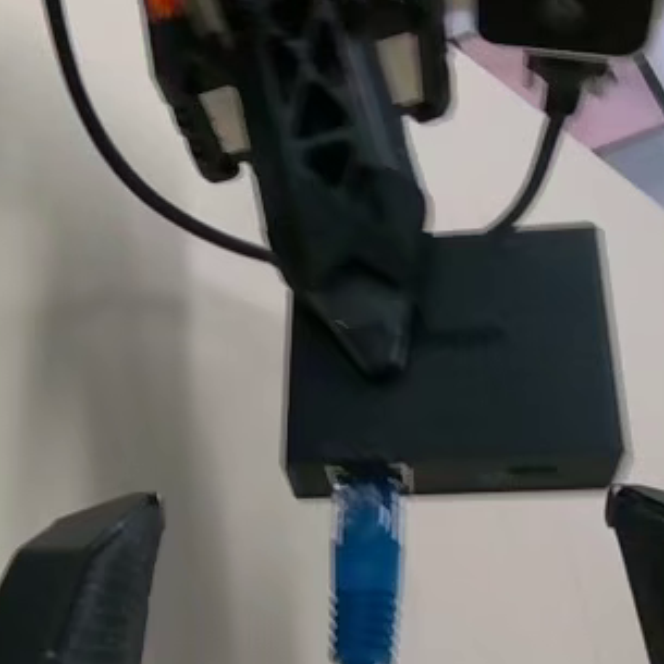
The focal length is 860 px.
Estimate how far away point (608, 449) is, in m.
0.141
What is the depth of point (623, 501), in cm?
10.2
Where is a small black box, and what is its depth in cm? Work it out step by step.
Pixel: (503, 401)
Edges: (447, 239), (456, 493)
Size in the image = sqrt((456 - 447)^2 + (493 - 239)^2) = 254 px
Physical size ≈ 4.4 cm
Depth = focal length * physical size / size in the image = 860 * 4.4 / 254 = 14.9 cm
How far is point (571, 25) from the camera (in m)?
0.167
